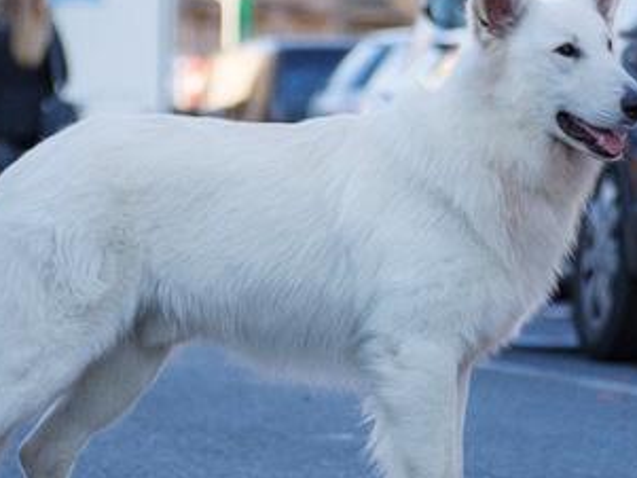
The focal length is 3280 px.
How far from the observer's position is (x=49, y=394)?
22.9 feet

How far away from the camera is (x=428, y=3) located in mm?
13147

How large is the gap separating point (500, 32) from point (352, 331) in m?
0.75

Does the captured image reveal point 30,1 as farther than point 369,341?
Yes

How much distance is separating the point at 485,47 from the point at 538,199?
1.19ft

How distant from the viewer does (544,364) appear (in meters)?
13.6

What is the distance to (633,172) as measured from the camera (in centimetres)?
1303

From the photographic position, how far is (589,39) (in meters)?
7.24

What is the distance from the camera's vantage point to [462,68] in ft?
24.4

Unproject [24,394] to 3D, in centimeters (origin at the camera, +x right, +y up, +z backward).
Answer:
(-62, -33, -697)

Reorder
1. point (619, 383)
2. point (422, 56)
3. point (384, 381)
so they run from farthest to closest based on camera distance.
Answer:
point (422, 56) > point (619, 383) > point (384, 381)

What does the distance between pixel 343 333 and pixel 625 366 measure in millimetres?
6395

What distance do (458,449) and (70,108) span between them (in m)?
16.2

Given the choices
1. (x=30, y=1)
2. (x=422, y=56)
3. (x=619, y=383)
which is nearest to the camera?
(x=619, y=383)

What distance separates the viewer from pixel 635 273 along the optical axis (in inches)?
512

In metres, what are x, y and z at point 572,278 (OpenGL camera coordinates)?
(1.08, -0.17, -13.99)

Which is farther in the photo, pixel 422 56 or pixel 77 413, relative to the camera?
pixel 422 56

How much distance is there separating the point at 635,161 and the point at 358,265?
6.01 m

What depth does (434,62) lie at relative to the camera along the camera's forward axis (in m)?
15.1

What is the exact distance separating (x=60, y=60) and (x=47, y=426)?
15.1 meters

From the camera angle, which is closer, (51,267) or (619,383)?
(51,267)

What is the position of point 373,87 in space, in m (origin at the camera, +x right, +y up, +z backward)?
(0.30, 0.84, -18.19)

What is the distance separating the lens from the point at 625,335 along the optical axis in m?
13.5
